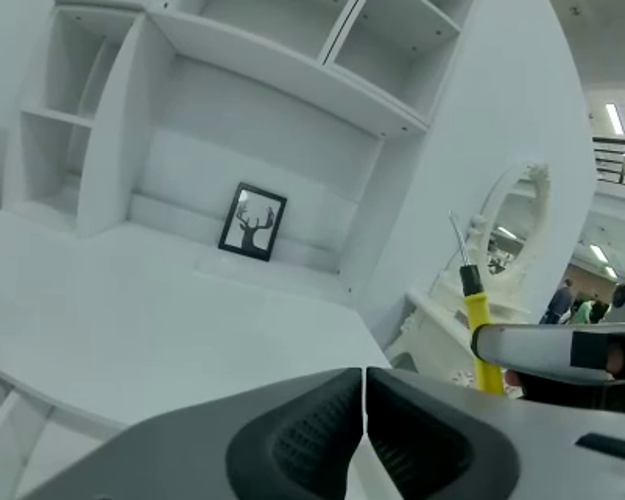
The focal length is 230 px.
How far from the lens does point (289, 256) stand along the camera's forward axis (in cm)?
82.2

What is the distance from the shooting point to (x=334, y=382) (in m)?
0.093

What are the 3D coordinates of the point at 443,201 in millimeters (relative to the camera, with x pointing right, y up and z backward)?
(546, 211, -886)

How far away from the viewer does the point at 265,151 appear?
2.386 feet

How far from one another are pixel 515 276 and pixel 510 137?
0.822 metres

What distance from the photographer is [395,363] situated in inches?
38.48

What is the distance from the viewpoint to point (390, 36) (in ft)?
2.004

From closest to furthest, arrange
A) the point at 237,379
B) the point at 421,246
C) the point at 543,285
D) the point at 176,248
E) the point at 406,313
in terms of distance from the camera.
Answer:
1. the point at 237,379
2. the point at 176,248
3. the point at 421,246
4. the point at 406,313
5. the point at 543,285

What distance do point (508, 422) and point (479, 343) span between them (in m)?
0.095

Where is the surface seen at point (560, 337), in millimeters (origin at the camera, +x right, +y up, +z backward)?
(133, -50, -81)

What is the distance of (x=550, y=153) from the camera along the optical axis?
89.8 centimetres

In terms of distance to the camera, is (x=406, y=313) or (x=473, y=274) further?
(x=406, y=313)

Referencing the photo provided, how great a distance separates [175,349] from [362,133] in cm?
78.8

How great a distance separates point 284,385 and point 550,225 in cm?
183.6

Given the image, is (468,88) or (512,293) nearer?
(468,88)

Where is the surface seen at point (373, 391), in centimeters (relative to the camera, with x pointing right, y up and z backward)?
(2.5, -6.4, -9.3)

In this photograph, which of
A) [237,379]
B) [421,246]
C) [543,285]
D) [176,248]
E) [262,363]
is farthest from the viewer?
[543,285]

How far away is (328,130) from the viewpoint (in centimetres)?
73.5

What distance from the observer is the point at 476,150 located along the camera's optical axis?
32.72 inches

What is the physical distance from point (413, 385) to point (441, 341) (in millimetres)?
877

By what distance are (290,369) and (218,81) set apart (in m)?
0.793

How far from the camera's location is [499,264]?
113.1 cm

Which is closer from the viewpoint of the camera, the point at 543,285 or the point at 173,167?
the point at 173,167
